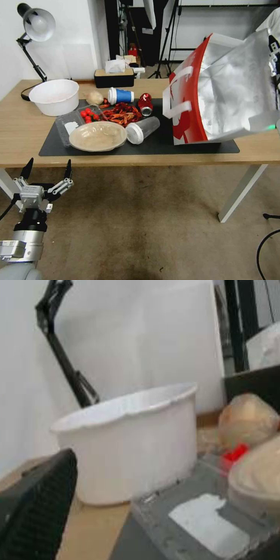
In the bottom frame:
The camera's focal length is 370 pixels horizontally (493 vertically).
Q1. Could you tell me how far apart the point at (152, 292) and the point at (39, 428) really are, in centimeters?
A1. approximately 36 centimeters

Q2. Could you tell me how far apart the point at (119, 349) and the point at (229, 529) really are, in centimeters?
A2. approximately 57 centimeters

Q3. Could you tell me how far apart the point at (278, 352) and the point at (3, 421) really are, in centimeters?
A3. approximately 66 centimeters

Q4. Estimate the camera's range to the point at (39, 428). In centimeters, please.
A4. approximately 93 centimeters

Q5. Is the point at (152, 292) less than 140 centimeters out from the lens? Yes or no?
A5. yes

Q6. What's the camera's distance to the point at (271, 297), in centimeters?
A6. approximately 270 centimeters

